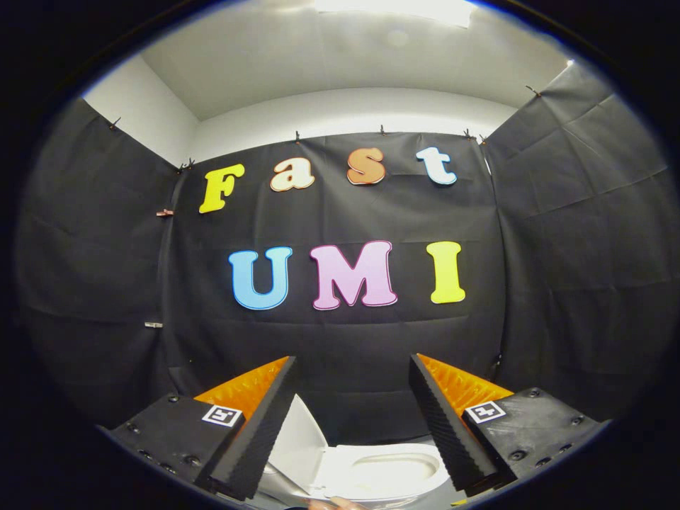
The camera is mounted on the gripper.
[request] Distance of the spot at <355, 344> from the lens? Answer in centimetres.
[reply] The camera is separated from the spot at <355, 344> by 84.2 cm.
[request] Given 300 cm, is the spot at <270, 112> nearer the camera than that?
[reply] yes
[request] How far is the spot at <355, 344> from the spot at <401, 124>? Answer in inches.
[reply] From the spot at <355, 344> to the spot at <401, 124> it is 61.5 in.
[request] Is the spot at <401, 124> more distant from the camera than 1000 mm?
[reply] yes
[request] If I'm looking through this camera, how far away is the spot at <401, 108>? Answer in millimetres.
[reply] From the viewpoint of this photo, the spot at <401, 108> is 1631 mm away.
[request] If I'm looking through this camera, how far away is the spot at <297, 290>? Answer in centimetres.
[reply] The spot at <297, 290> lies at roughly 92.9 cm from the camera.
